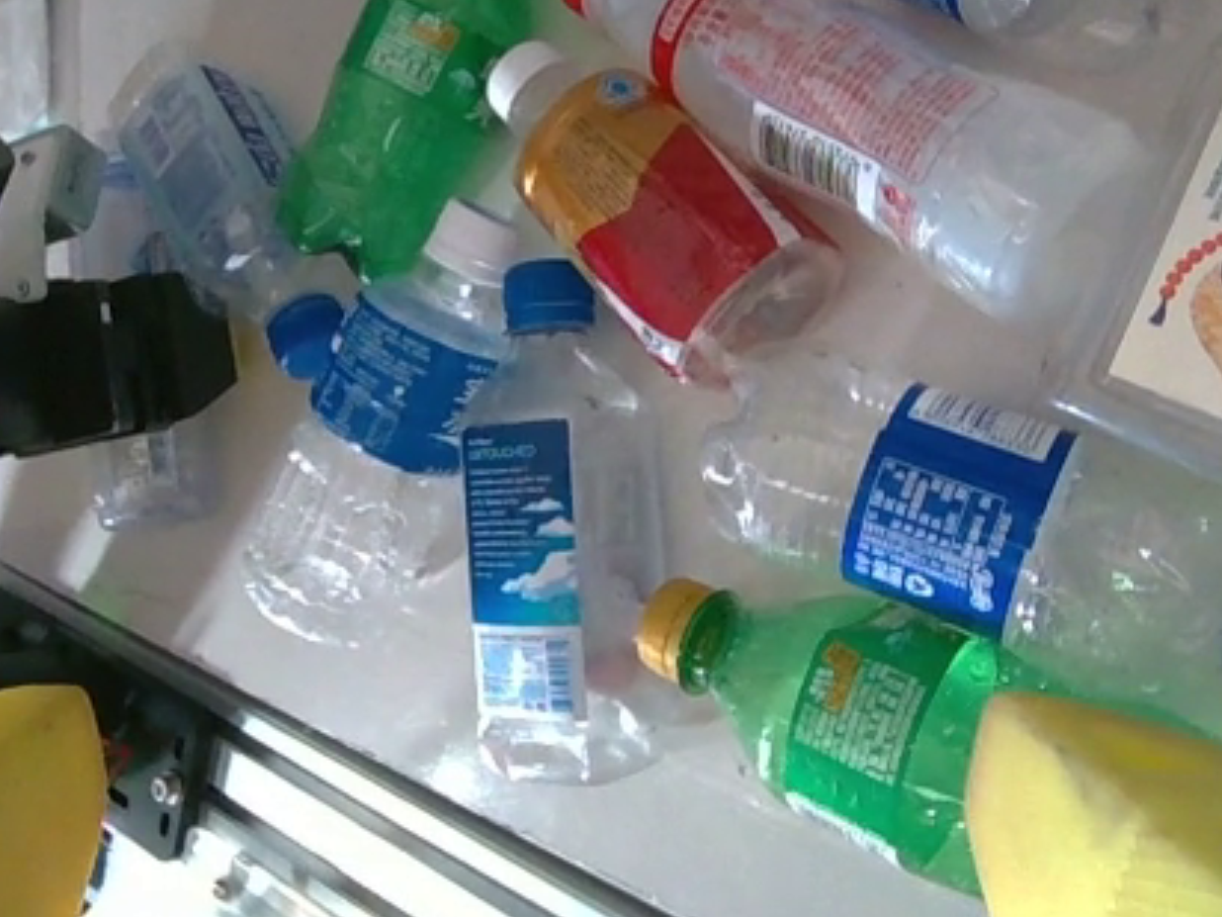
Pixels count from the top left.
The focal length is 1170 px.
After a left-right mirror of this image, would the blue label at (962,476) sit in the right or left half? left
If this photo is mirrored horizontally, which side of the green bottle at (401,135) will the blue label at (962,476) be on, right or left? left
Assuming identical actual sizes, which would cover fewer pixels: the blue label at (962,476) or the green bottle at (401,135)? the green bottle
